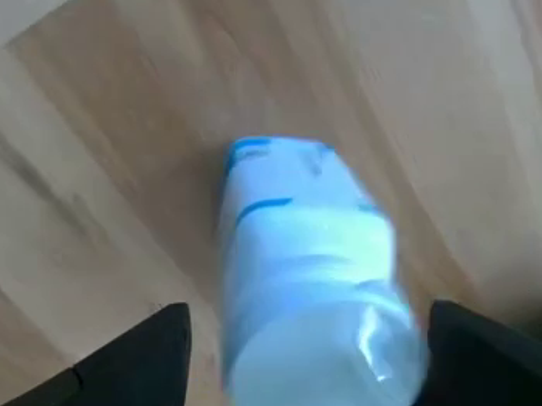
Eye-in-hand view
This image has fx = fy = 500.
(1) Looking at this frame, how far are the fingertips from the white bottle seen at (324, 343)?
Solution: approximately 1.4 centimetres
